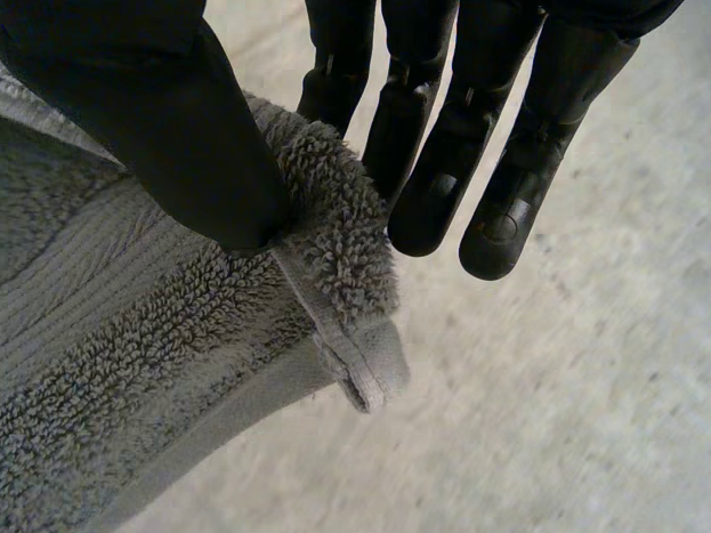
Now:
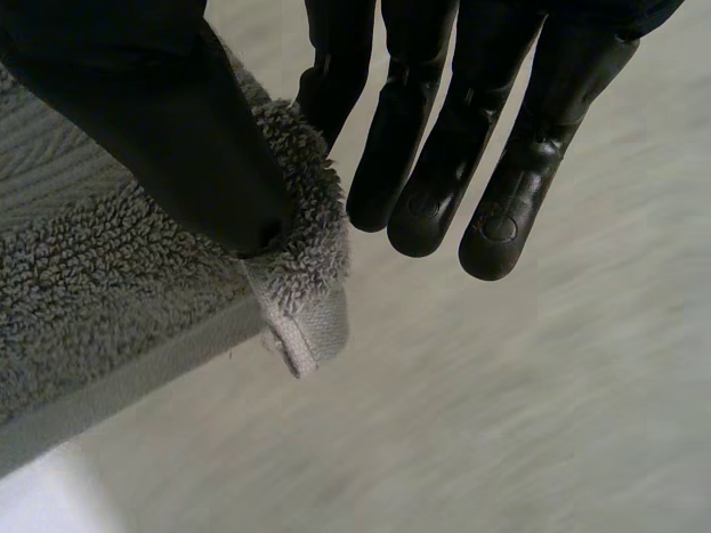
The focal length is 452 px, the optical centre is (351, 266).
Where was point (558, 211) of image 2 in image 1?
[503, 323]
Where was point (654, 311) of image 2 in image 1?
[633, 390]
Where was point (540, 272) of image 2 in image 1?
[509, 388]
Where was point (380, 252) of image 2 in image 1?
[342, 422]
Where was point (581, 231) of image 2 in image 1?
[531, 334]
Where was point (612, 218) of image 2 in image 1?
[554, 313]
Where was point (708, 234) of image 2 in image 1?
[644, 300]
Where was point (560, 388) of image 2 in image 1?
[581, 508]
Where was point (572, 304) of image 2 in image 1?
[553, 411]
